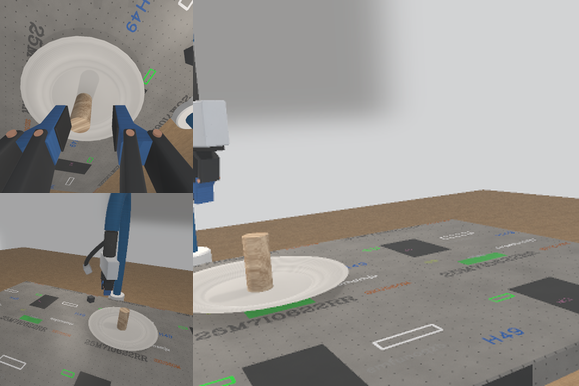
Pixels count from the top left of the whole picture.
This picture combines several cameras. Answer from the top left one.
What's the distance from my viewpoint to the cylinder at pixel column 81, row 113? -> 18.4 cm or so.
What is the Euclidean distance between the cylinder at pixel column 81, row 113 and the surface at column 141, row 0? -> Somewhere around 20.3 cm.
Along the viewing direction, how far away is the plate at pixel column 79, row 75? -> 22.2 cm from the camera.
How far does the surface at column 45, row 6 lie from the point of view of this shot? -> It's about 16.9 cm away.
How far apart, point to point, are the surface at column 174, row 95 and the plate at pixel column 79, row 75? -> Somewhere around 23.2 cm.
